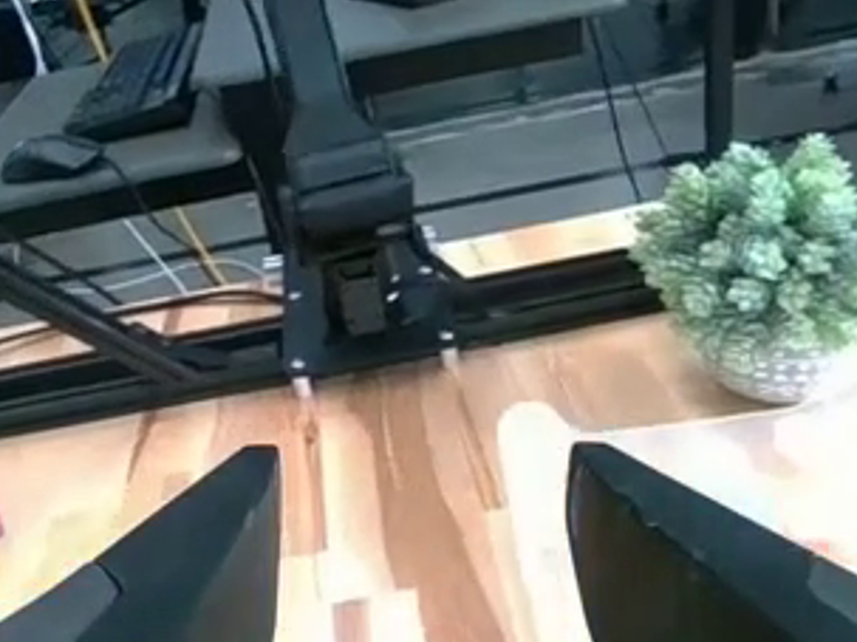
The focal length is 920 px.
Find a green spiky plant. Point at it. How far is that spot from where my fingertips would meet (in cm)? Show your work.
Where the fingertips would meet: at (440, 476), depth ~ 10.9 cm
Green spiky plant: at (773, 250), depth ~ 47.9 cm
Forward = object depth - fingertip depth = 47.9 - 10.9 = 37.0 cm
Right of the fingertips ~ 21.1 cm
Down from the fingertips ~ -5.5 cm
Straight-line distance = sqrt(forward**2 + right**2 + down**2) = sqrt(37.0**2 + 21.1**2 + (-5.5)**2) = 42.9 cm
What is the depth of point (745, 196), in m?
0.502
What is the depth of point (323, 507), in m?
0.537
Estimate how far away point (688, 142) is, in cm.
307.8
